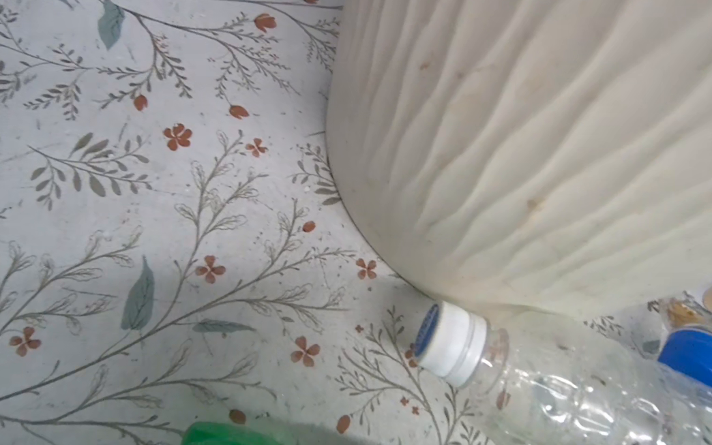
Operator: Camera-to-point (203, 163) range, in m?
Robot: 0.255
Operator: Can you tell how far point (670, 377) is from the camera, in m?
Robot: 0.204
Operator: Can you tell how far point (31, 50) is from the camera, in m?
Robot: 0.259
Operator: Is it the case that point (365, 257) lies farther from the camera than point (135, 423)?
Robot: Yes.
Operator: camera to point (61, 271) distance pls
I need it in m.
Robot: 0.212
